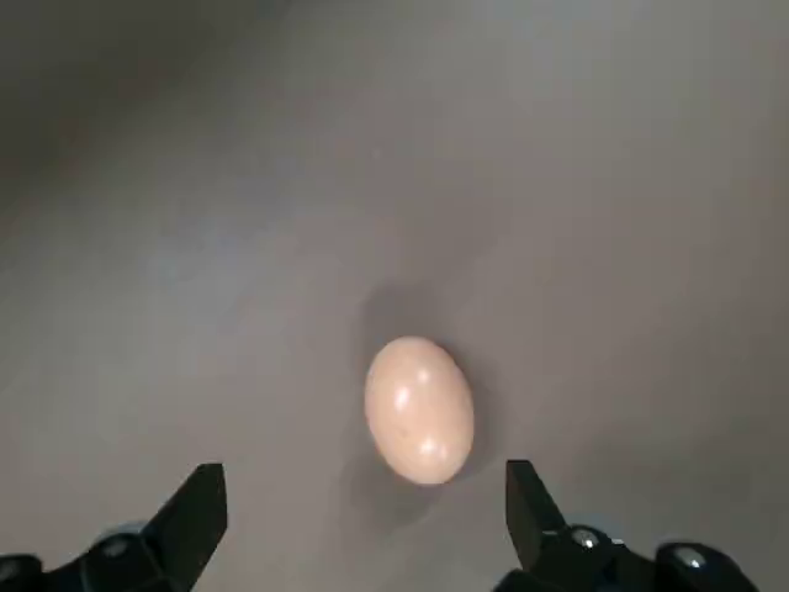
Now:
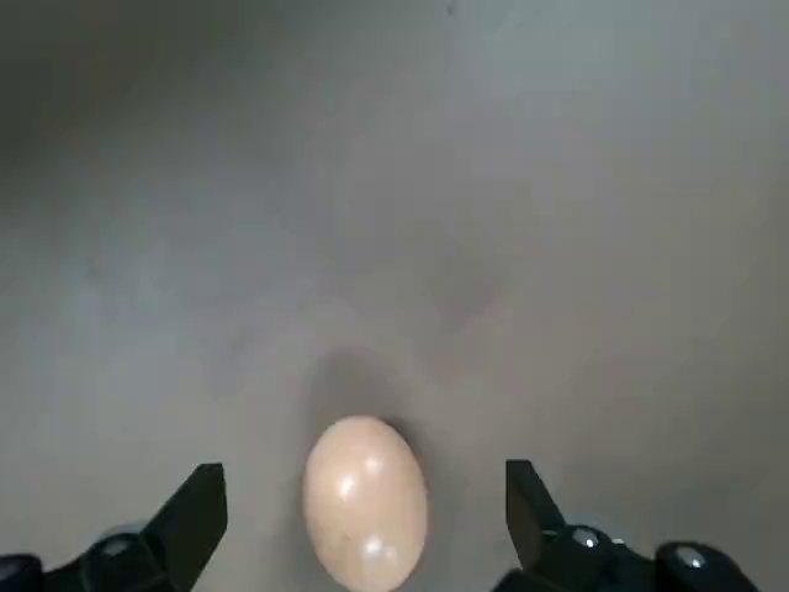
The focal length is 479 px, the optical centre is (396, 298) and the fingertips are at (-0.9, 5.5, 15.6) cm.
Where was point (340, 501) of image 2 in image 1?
[397, 404]
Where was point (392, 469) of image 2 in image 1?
[441, 378]
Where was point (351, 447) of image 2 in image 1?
[405, 359]
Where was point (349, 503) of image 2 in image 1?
[405, 406]
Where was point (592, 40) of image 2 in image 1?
out of view
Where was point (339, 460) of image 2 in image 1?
[394, 370]
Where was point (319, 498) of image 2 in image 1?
[380, 399]
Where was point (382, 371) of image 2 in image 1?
[424, 298]
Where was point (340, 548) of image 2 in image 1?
[399, 443]
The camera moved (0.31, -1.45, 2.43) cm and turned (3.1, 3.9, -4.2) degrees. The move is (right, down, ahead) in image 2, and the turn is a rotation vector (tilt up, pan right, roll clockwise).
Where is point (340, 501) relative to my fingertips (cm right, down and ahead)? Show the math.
In image 1: (397, 404)
Lens distortion: small
With the camera's turn undone = (397, 404) rotated by (-3.1, -3.9, 4.2) degrees = (355, 430)
Disparity in y = 430 - 501 = -71 px
Pixels from centre = 430 - 298 = 132 px
Depth = (focal length × move down - pixels from centre × move ahead) / disparity = (479 × (-1.45) - 132 × 2.43) / (-71) = (-694.55 - 320.76) / (-71) = -1015.31 / (-71) = 14.3 cm
Right of the camera = (x - centre x) × depth / focal length = (340 - 396) × 14.3 / 479 = -1.7 cm
Down from the camera = (y - centre y) × depth / focal length = (501 - 298) × 14.3 / 479 = 6.1 cm
Offset = (right, down, depth) - fingertips = (-1.7, 6.1, 14.3) - (-0.9, 5.5, 15.6) = (-0.8, 0.6, -1.3) cm
If I closed now, would that point be between the fingertips? yes
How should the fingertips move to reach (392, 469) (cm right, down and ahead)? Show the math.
In image 1: (441, 378)
Lens distortion: small
With the camera's turn undone = (441, 378) rotated by (-3.1, -3.9, 4.2) degrees = (402, 406)
Disparity in y = 406 - 469 = -63 px
Pixels from centre = 406 - 298 = 108 px
Depth = (focal length × move down - pixels from centre × move ahead) / disparity = (479 × (-1.45) - 108 × 2.43) / (-63) = (-694.55 - 262.44) / (-63) = -956.99 / (-63) = 15.2 cm
Right of the camera = (x - centre x) × depth / focal length = (392 - 396) × 15.2 / 479 = -0.1 cm
Down from the camera = (y - centre y) × depth / focal length = (469 - 298) × 15.2 / 479 = 5.4 cm
Offset = (right, down, depth) - fingertips = (-0.1, 5.4, 15.2) - (-0.9, 5.5, 15.6) = (0.8, -0.1, -0.4) cm
If I closed now, would that point be between the fingertips? yes
